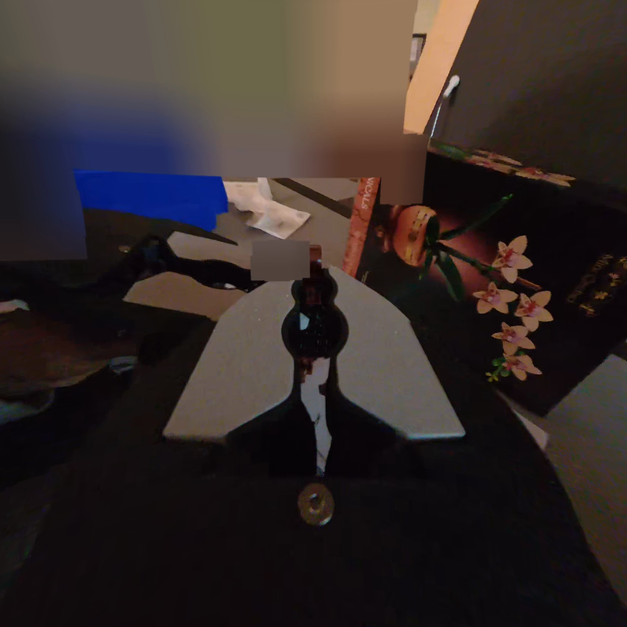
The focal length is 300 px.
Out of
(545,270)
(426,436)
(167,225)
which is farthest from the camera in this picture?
(545,270)

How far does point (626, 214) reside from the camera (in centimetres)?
19.2

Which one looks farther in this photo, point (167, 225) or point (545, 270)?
point (545, 270)

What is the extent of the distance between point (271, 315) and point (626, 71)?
0.385 metres

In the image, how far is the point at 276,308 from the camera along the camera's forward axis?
0.100m

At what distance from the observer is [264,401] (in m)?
0.072

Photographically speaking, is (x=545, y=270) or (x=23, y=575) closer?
(x=23, y=575)

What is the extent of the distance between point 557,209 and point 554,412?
20.0 cm

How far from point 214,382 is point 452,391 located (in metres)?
0.058

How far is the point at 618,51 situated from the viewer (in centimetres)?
24.7

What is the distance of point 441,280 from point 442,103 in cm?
22.1

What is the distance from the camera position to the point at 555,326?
0.248m

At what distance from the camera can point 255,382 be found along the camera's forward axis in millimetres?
76

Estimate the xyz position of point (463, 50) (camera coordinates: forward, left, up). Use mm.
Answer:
(319, -168, 296)

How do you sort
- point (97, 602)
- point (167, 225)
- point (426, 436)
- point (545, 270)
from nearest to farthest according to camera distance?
point (97, 602) < point (426, 436) < point (167, 225) < point (545, 270)

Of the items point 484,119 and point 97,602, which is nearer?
point 97,602

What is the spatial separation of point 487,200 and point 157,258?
0.830 ft

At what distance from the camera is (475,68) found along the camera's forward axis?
0.316m

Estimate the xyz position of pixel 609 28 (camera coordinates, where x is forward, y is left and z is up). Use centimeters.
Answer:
(24.7, -25.9, 25.1)

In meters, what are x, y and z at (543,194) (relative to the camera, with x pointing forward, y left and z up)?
(0.217, -0.170, 0.089)

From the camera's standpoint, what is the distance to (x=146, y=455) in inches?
2.45

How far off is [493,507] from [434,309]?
0.290m

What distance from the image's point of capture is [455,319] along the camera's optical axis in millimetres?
310
